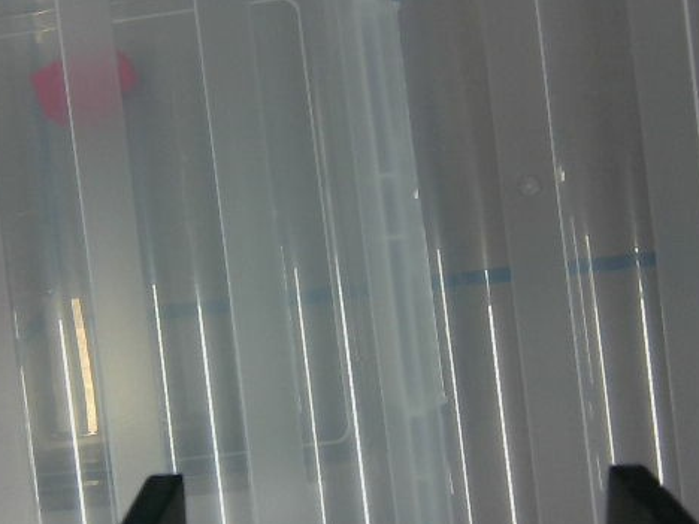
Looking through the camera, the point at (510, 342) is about 48 centimeters away.
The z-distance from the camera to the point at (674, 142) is 47 centimeters.
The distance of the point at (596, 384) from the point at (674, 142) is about 17 centimeters.
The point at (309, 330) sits 47 centimeters from the camera.
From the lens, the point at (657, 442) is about 48 centimeters away.
